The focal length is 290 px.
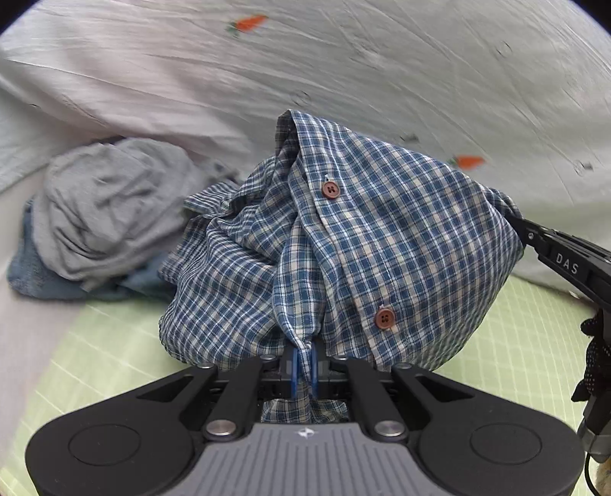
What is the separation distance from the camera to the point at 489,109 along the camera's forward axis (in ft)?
1.13

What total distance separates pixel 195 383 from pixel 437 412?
70 mm

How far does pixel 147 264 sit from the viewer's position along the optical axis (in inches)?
12.66

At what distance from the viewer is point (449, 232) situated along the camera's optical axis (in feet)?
0.52

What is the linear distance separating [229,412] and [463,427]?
5.8 cm

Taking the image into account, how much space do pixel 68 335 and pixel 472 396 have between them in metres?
0.43

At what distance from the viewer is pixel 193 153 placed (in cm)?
46.5

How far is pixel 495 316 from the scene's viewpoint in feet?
1.54

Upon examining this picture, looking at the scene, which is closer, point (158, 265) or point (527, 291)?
point (158, 265)

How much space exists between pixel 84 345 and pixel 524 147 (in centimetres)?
76.1

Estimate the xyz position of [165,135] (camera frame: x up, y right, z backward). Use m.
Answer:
(0.252, -0.249, -0.422)

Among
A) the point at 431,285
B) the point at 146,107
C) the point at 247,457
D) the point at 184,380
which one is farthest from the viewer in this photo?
the point at 146,107

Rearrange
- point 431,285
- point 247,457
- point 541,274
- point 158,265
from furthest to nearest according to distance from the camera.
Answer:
point 541,274
point 158,265
point 431,285
point 247,457

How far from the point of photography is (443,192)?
0.16 m

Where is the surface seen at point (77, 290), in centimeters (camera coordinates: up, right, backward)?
(-1.8, -30.4, -29.2)

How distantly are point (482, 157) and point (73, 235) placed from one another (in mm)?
650

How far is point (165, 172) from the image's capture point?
0.39 metres

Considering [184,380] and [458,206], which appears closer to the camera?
[184,380]

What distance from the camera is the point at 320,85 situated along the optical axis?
40.0 centimetres

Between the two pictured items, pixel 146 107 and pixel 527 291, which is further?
pixel 527 291

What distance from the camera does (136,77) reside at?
12.87 inches

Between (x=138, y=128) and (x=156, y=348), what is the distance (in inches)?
14.63

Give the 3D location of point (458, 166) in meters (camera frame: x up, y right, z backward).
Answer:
(0.200, 0.279, -0.440)
